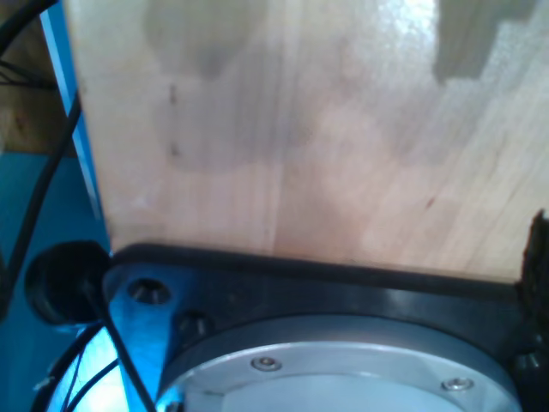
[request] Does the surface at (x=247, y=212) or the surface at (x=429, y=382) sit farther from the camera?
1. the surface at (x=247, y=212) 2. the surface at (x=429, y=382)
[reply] 2.
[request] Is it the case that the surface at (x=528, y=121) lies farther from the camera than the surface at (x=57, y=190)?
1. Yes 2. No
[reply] 2.
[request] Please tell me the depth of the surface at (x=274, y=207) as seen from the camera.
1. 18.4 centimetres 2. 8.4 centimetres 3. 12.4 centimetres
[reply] 3.
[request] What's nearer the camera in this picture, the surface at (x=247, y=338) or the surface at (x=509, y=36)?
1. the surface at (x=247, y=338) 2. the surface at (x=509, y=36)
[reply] 2.
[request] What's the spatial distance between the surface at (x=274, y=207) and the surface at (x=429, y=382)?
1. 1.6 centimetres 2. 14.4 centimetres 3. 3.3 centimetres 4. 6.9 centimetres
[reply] 4.
